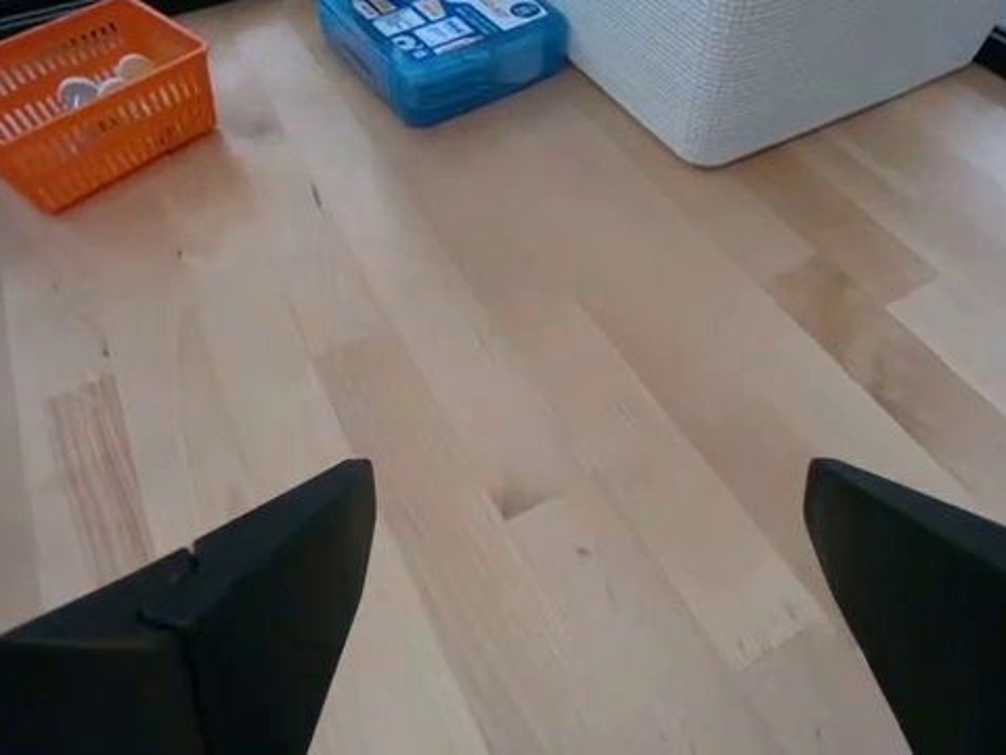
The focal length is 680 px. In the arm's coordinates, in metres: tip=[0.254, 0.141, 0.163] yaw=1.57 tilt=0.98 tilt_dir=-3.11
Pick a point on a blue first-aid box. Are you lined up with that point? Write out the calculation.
Blue first-aid box: at (445, 42)
Where the gripper would land if lowered vertically: (587, 704)
Offset right in the image ≈ -0.076 m
Offset up in the image ≈ 0.392 m
Image right, in the arm's axes = (cos(yaw), sin(yaw)) = (cos(1.57), sin(1.57)) = (0.001, 1.000)
Image up, in the arm's axes = (-sin(yaw), cos(yaw)) = (-1.000, 0.001)
Move = offset right · image right + offset up · image up = -0.076 · (0.001, 1.000) + 0.392 · (-1.000, 0.001) = (-0.392, -0.076) m
Target = tip + move = (0.254, 0.141) + (-0.392, -0.076) = (-0.138, 0.065) m
Distance to move = √((-0.392)² + (-0.076)²) = 0.399 m
Lined up (within 0.02 m)? 0.399 ≥ 0.02, so no
